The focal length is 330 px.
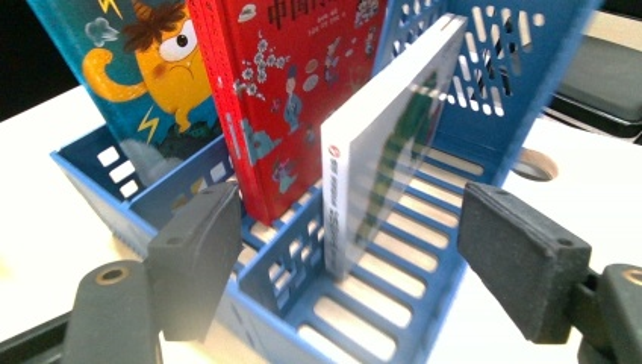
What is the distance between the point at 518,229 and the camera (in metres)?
0.073

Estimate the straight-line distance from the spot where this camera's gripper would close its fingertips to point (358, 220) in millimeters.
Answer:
98

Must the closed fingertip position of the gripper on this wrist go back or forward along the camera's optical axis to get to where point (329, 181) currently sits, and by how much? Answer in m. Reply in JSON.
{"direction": "forward", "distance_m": 0.061}

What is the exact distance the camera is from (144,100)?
0.768 feet

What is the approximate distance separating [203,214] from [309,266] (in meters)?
0.152

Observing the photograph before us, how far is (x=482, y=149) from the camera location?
317 millimetres

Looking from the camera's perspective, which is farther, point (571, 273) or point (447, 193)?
point (447, 193)

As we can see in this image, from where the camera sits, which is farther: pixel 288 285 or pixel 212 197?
pixel 288 285

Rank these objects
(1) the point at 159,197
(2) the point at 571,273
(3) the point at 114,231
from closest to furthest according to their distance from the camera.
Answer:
1. (2) the point at 571,273
2. (1) the point at 159,197
3. (3) the point at 114,231

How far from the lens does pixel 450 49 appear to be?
23.6 cm

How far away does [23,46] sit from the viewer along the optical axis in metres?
0.626

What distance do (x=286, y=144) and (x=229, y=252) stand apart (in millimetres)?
162

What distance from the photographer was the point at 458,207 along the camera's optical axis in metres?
0.281

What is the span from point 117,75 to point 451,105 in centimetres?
27.2

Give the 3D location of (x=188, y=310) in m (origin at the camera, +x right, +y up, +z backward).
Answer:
(-0.027, -0.027, -0.068)

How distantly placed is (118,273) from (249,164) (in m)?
0.164

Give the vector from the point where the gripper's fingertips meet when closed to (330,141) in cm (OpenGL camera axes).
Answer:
(-0.4, 2.5, -4.2)

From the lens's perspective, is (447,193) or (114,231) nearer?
(114,231)

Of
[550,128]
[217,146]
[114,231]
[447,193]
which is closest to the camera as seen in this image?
[217,146]

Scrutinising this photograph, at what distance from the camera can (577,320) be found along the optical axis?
0.065m

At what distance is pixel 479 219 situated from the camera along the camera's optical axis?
88 millimetres

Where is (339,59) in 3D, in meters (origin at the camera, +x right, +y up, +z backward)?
(0.015, 0.094, -0.256)

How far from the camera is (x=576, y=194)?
29.4cm

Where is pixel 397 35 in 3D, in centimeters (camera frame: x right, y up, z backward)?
(4.5, 8.4, -18.9)

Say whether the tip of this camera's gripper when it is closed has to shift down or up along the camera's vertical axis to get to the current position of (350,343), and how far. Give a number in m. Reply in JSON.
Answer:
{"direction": "down", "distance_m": 0.097}

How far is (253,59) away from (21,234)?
10.37 inches

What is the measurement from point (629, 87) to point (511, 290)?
108.9 centimetres
